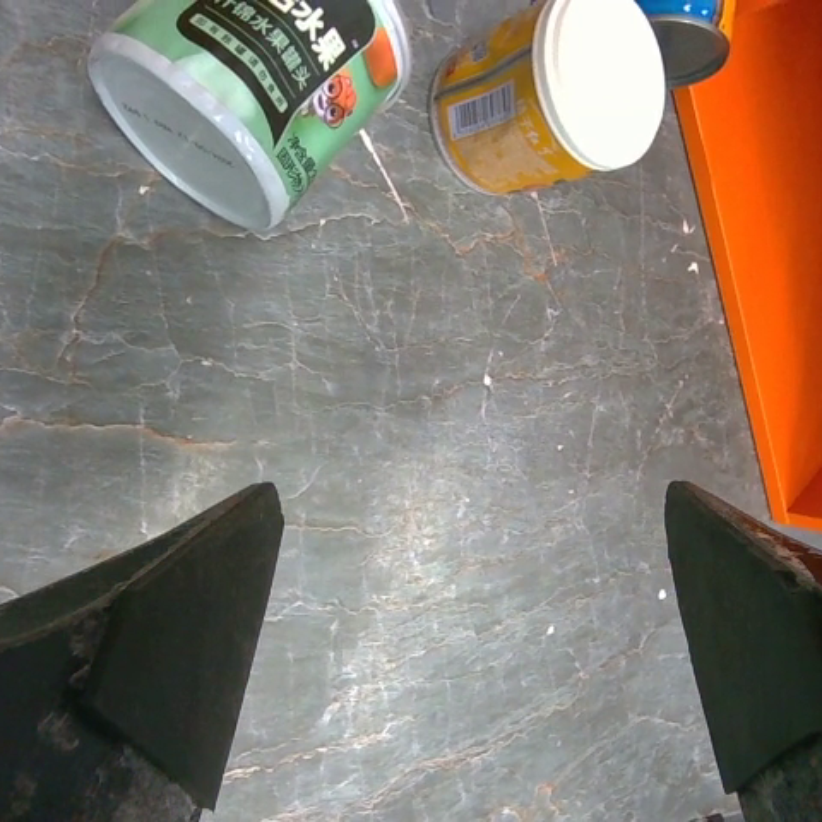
**Question:** Which side of the green can seen at column 238, row 95, right or left in the camera view, faces away from the yellow white-lidded can seen at column 535, row 110?
[A] left [B] right
**Answer:** A

**Question:** Tap the yellow white-lidded can seen at column 535, row 110 on its right side, camera view. Does the yellow white-lidded can seen at column 535, row 110 end up farther or closer, relative to the green can seen at column 238, row 95?
[A] farther [B] closer
**Answer:** B

